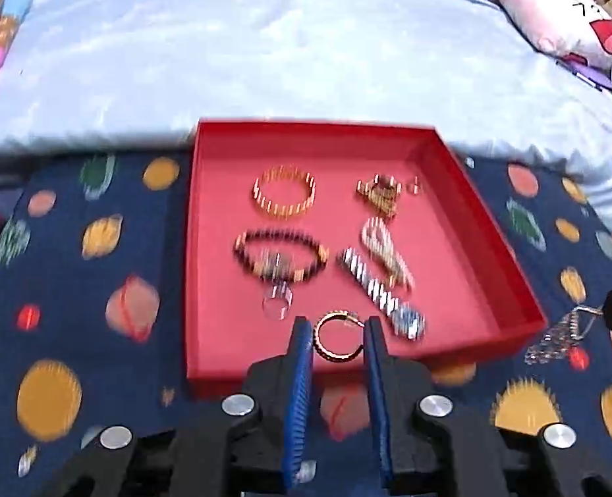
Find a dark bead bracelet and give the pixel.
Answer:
(279,251)

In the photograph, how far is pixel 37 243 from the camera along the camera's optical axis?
0.296 meters

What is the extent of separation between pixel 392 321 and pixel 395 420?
220mm

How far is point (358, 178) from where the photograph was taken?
1.293 ft

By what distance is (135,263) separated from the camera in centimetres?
29.9

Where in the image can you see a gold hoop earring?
[336, 335]

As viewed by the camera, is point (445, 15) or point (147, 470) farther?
point (445, 15)

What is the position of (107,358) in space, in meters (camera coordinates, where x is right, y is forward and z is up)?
(-0.136, 0.247, -0.076)

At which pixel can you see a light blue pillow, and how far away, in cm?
(270, 37), 51.0 cm

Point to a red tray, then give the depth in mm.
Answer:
[495, 278], 307 mm

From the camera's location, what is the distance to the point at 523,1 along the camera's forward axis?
80.0cm

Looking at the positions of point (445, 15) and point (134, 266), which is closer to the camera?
point (134, 266)

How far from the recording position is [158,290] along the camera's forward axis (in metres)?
0.288

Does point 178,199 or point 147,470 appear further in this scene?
point 178,199

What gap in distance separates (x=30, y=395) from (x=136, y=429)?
0.082 metres

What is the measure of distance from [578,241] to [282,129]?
352 millimetres

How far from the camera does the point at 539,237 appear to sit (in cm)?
38.1

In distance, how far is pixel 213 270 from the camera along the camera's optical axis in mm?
304

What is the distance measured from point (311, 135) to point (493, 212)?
8.09 inches

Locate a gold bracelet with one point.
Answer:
[284,191]

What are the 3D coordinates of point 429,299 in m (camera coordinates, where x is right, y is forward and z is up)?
(0.098, 0.312, -0.042)

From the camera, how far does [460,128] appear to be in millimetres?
435
